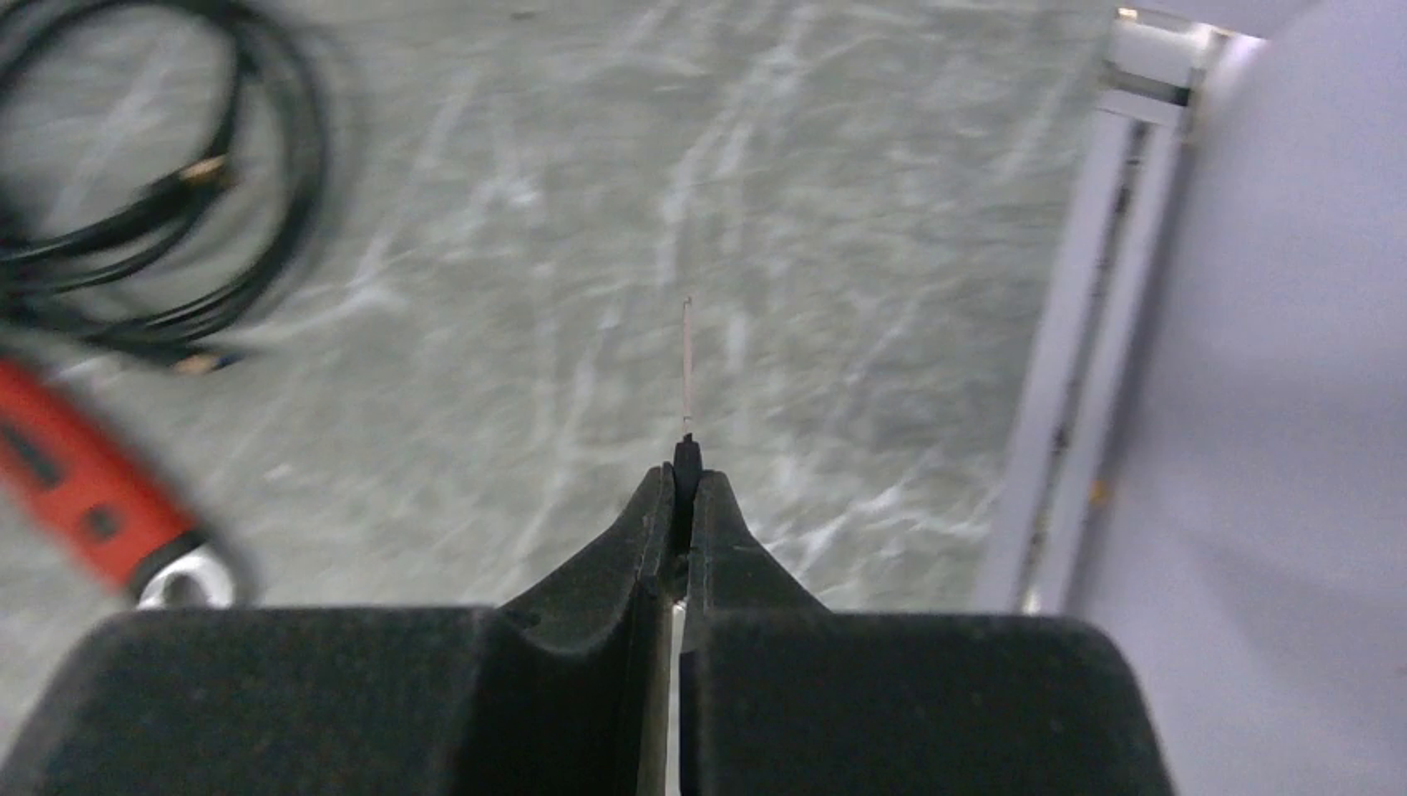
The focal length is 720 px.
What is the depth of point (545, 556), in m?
0.270
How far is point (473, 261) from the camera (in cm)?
27.7
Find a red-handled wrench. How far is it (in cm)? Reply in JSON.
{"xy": [100, 504], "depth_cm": 25.7}
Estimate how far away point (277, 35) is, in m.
0.277
